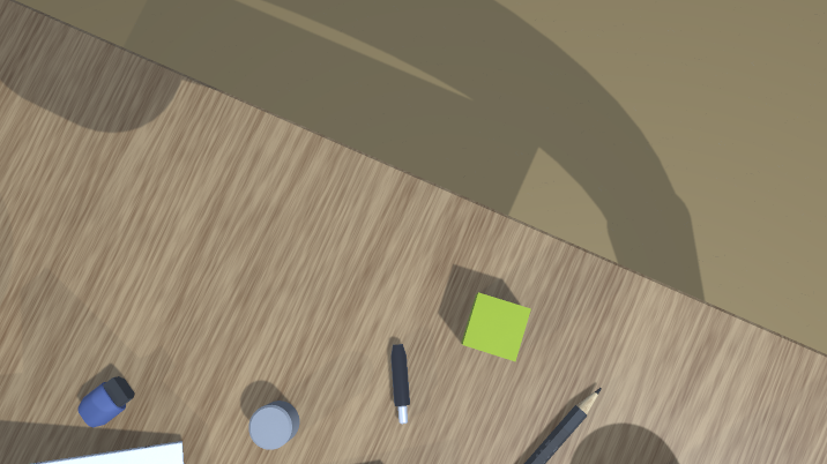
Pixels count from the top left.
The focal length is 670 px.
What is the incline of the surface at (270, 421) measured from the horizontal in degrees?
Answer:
0 deg.
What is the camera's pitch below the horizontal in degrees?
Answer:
82 deg.
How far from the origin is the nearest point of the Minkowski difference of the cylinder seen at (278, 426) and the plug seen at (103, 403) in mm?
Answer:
79 millimeters.
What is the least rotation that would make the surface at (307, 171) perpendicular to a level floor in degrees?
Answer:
90 deg.
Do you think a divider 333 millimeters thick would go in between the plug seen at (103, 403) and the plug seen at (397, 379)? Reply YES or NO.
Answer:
NO.
